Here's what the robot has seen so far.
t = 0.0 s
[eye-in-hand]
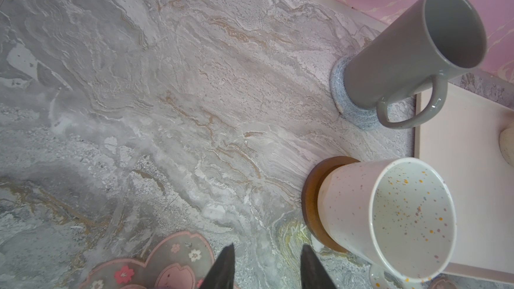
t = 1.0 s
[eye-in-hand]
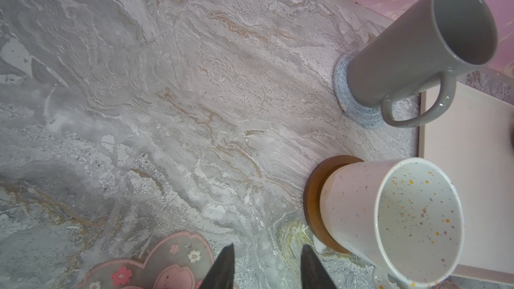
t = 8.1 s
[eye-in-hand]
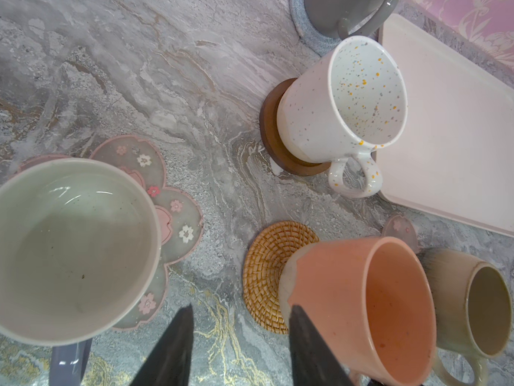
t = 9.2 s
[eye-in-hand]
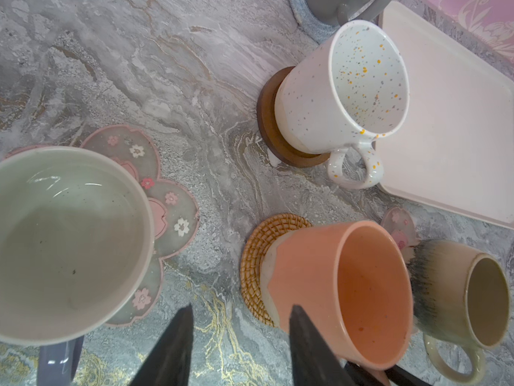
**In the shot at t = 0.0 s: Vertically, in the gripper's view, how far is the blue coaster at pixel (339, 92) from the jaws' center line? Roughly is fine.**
2 centimetres up

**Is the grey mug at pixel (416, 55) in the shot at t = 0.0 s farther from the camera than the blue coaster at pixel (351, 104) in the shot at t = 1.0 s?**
no

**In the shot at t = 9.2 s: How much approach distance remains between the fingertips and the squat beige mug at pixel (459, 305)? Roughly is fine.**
10 centimetres

